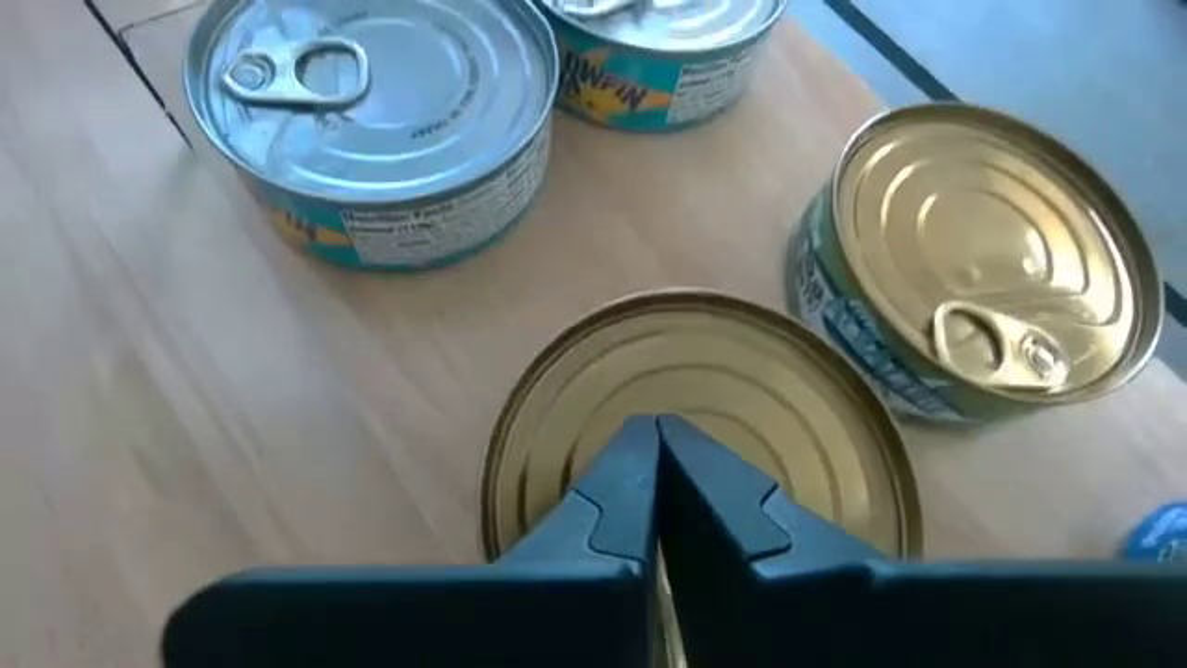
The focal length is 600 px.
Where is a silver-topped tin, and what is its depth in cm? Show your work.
Pixel: (373, 112)
Edges: (203, 134), (548, 134)
Size in pixels = 548 − 203 = 345 px
Real size ≈ 7.6 cm
Depth = focal length × real size / size in pixels = 600 × 7.6 / 345 = 13.2 cm
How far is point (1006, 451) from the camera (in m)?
0.161
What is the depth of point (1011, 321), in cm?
14.0
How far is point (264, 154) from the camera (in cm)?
13.3
